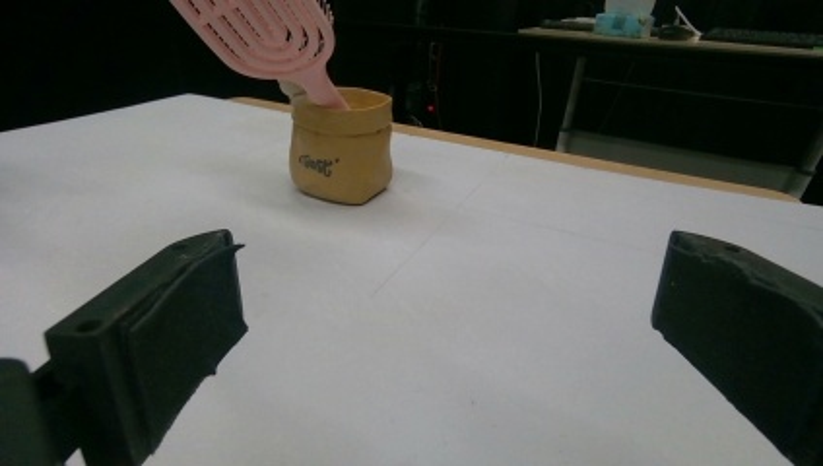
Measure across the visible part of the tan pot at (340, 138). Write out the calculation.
Real size ≈ 7.6 cm
Edges: (292, 145), (389, 145)
Size in pixels = 389 - 292 = 97 px
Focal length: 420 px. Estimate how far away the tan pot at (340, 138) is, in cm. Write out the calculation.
Depth = focal length · real size / size in pixels = 420 · 7.6 / 97 = 32.9 cm
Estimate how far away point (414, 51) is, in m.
1.924
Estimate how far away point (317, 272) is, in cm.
25.6
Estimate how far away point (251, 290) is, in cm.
24.0
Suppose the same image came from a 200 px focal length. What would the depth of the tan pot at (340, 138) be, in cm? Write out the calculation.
Depth = focal length · real size / size in pixels = 200 · 7.6 / 97 = 15.7 cm
